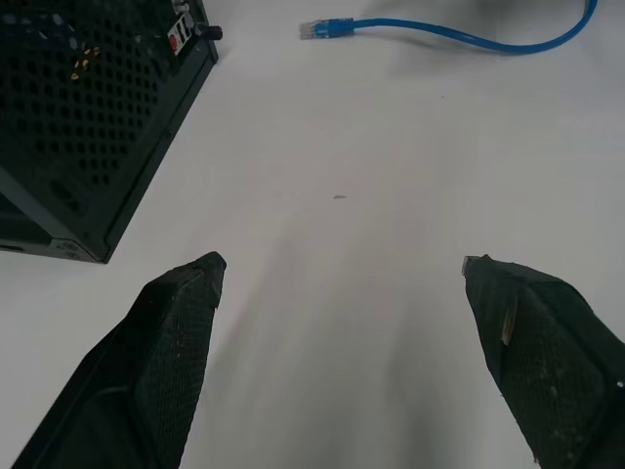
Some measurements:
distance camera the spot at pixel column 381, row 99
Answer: Close to 24.6 centimeters.
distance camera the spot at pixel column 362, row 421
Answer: Close to 14.4 centimeters.
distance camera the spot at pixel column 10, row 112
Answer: Close to 14.2 centimeters.
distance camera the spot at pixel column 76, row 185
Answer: Close to 17.6 centimeters.
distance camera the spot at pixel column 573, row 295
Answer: Close to 7.1 centimeters.
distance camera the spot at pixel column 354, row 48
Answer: Close to 27.8 centimeters.
